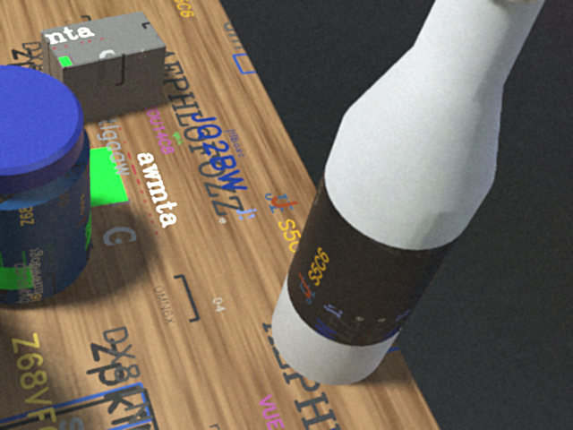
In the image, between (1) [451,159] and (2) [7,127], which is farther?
(2) [7,127]

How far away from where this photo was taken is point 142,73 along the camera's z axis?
431 mm

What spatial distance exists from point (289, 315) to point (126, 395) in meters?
0.083

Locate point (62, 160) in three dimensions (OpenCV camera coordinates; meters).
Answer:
(-0.089, -0.022, 0.298)

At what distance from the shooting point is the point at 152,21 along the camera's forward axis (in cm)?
50.6

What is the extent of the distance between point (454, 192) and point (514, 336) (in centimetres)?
97.6

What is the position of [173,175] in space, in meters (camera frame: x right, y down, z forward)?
(-0.065, -0.023, 0.427)

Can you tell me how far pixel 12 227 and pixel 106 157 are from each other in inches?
4.93

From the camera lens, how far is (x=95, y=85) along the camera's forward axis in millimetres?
418

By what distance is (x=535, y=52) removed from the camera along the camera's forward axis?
1.653 meters

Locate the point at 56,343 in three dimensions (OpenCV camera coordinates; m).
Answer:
(-0.107, 0.060, 0.350)

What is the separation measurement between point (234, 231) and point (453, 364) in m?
0.784

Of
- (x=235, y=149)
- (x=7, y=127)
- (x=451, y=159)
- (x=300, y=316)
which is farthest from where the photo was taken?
(x=235, y=149)

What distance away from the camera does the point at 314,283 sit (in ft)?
1.035

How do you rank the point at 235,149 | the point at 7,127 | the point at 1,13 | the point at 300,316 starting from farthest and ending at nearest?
the point at 1,13
the point at 235,149
the point at 300,316
the point at 7,127

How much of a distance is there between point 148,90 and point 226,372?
18.0 centimetres

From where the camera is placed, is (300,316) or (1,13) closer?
(300,316)

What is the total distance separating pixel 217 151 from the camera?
1.458ft

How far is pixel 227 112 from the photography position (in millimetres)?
467

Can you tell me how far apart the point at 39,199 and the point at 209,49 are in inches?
9.01

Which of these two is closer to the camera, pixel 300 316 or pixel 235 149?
pixel 300 316

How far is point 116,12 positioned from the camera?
0.505 metres

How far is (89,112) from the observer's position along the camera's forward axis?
1.417ft
